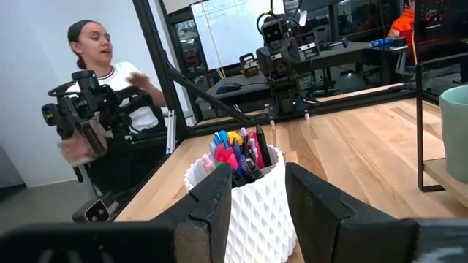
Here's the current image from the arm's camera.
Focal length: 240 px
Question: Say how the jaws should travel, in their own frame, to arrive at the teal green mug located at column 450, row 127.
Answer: right: 22.4 cm; down: 3.1 cm; forward: 15.1 cm

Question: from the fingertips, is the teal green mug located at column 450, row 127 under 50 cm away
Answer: yes

